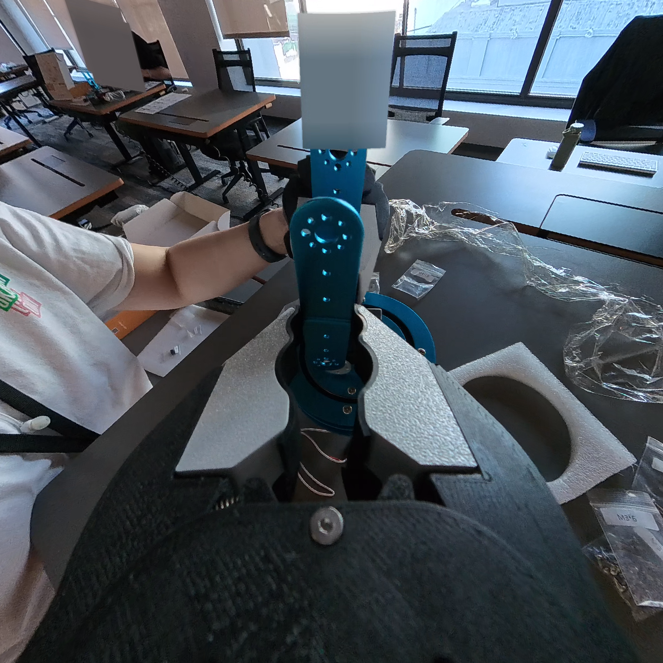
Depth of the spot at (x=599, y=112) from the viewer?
About 1675 millimetres from the camera.
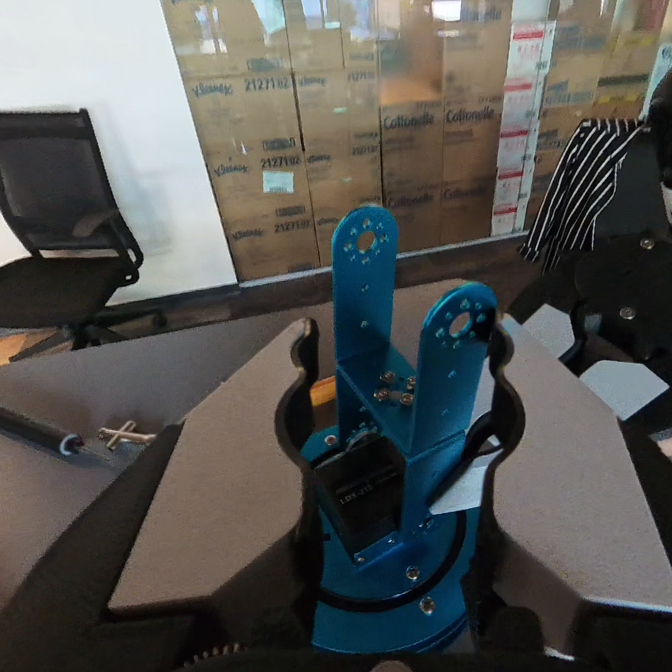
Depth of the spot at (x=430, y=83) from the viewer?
About 2416 millimetres from the camera.
